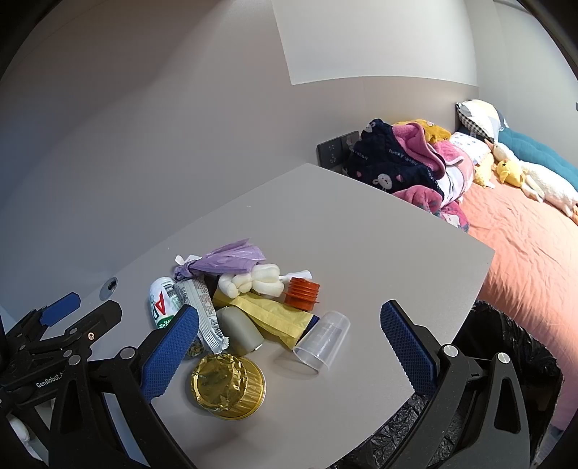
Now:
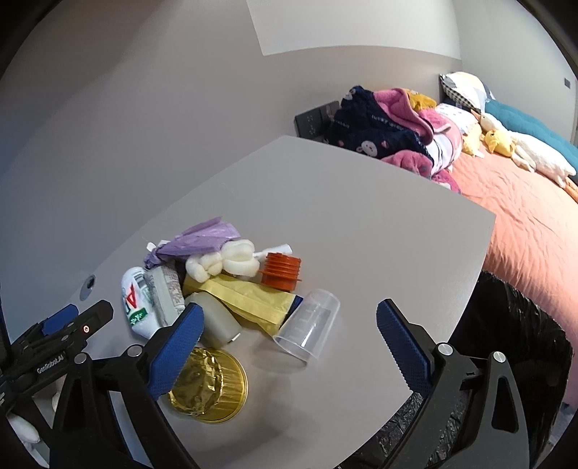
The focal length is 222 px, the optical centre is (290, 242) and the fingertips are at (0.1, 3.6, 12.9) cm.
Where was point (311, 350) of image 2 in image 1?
[324, 360]
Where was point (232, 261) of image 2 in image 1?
[261, 282]
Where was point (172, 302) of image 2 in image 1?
[205, 313]
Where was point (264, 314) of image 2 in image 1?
[286, 328]
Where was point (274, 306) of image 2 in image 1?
[294, 322]
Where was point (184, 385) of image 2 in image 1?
[210, 385]
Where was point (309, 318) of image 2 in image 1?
[324, 334]
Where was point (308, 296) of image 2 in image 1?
[324, 316]
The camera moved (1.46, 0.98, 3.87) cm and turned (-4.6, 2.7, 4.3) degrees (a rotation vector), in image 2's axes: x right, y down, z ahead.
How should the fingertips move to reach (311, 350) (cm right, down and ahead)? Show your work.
Same point in image 1: (324, 360)
Lens distortion: too large to triangulate
Depth ~ 15.8 cm
Right of the camera ~ 1.6 cm
Down from the camera ~ 8.4 cm
Offset = (right, down, depth) - fingertips = (1.6, 8.4, 15.8) - (0.1, 3.6, 12.9) = (1.5, 4.8, 2.9) cm
Between the fingers? no
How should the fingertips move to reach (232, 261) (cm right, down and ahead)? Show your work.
Same point in image 1: (261, 282)
Lens distortion: small
With the camera's turn undone = (261, 282) rotated by (4.6, -2.7, -4.3) degrees = (253, 266)
Shift in x = 253 - 232 = 21 px
Pixels from centre = 253 - 290 = -37 px
Depth = (focal length * move right - pixels from centre * move ahead) / shift = (222 * 1.46 - (-37) * 3.87) / 21 = (324.12 - (-143.19)) / 21 = 467.31 / 21 = 22.3 cm
Right of the camera = (x - centre x) * depth / focal length = (232 - 290) * 22.3 / 222 = -5.8 cm
Down from the camera = (y - centre y) * depth / focal length = (261 - 242) * 22.3 / 222 = 1.9 cm
Offset = (right, down, depth) - fingertips = (-5.8, 1.9, 22.3) - (0.1, 3.6, 12.9) = (-5.9, -1.7, 9.4) cm
Between the fingers? no
